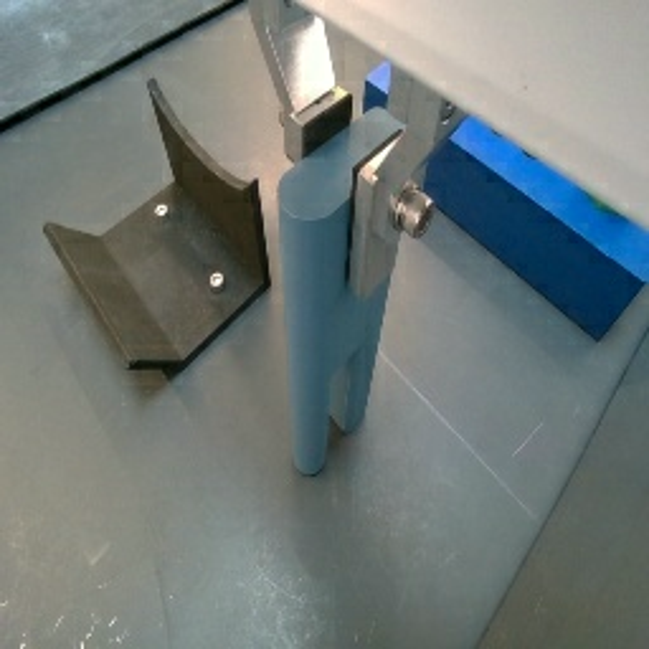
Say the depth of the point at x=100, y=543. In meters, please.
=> It's about 0.220 meters away.
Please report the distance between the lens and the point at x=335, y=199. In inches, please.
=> Its depth is about 4.8 inches.
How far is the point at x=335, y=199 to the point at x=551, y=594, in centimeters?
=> approx 17.7 centimeters
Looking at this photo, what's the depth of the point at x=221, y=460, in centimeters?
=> The depth is 24.0 centimeters.
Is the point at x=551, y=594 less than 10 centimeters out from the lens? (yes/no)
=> No.
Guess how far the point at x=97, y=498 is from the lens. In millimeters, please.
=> 230 millimeters, roughly.
